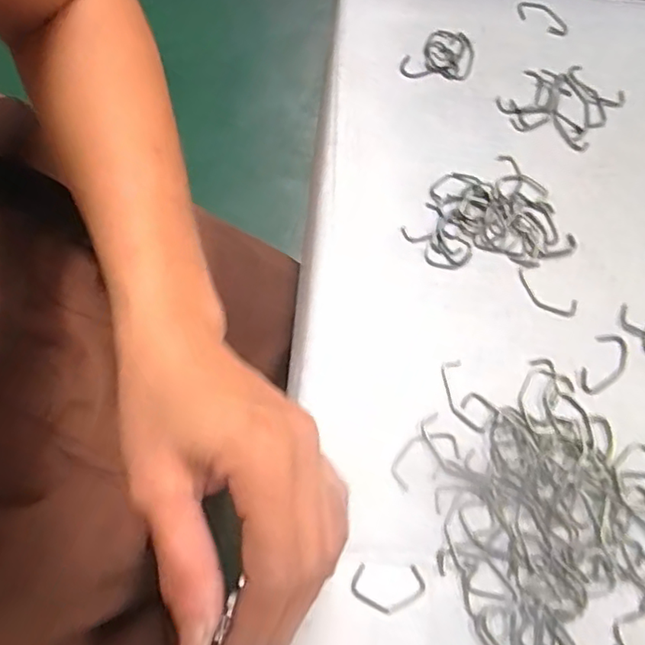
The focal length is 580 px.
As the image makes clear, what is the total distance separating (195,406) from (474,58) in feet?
1.013

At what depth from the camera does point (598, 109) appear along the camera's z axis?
1.232ft

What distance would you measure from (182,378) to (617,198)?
0.955 feet

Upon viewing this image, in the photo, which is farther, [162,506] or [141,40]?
[141,40]

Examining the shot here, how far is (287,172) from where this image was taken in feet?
4.198

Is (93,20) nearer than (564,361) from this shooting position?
Yes

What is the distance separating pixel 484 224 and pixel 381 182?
6.8 cm

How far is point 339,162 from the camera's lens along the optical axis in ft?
1.200

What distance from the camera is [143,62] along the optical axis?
28.1 cm

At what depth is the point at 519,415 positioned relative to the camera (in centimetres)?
32.7

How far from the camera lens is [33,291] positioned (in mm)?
346

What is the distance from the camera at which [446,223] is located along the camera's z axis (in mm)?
354

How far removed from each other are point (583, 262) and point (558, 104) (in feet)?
0.367

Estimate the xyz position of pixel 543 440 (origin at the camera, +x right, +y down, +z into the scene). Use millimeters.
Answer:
(119, 62, 325)

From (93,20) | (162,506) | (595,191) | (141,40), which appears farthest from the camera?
(595,191)

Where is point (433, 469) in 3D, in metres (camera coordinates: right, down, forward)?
(0.059, 0.076, 0.321)

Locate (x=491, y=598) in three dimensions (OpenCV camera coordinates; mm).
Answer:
(83, 134, 306)

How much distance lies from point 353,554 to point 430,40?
12.75 inches

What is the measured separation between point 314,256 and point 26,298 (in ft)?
0.565

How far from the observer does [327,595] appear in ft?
0.995

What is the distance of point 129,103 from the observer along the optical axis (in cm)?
26.8

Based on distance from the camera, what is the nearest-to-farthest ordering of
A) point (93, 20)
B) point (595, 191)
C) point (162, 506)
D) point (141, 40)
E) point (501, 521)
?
point (162, 506) < point (93, 20) < point (141, 40) < point (501, 521) < point (595, 191)
